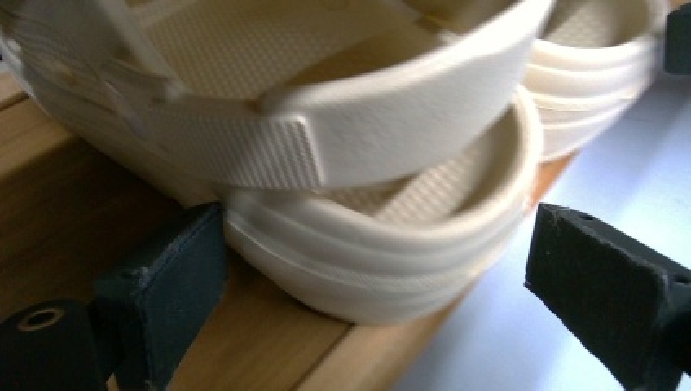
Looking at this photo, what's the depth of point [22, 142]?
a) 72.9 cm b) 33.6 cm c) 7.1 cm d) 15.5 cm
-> d)
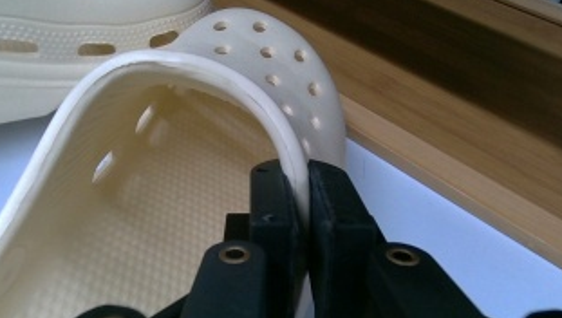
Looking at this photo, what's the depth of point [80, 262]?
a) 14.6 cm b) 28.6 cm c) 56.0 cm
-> a)
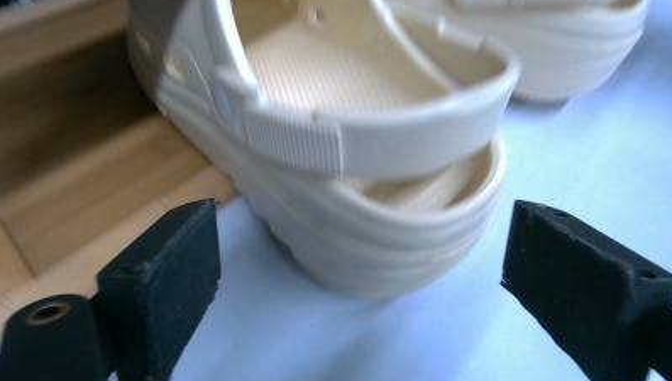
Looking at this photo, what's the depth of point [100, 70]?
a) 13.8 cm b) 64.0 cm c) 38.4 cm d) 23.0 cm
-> d)
